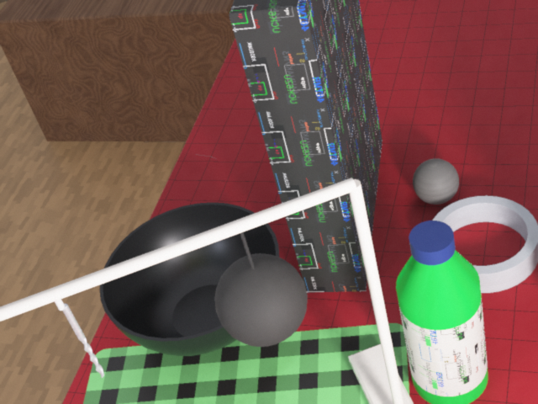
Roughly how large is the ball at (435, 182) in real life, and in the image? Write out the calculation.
Real size: about 4.2 cm
Opposite edges: (435, 158), (435, 204)
Size in the image = 204 - 158 = 46 px
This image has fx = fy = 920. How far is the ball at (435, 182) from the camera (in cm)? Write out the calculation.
Distance = focal length * real size / size in the image = 920 * 4.2 / 46 = 84.0 cm
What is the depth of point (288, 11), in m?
0.62
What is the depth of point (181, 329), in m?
0.82
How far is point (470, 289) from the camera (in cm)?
63.8
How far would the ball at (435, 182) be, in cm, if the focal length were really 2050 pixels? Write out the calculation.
Distance = focal length * real size / size in the image = 2050 * 4.2 / 46 = 187.2 cm
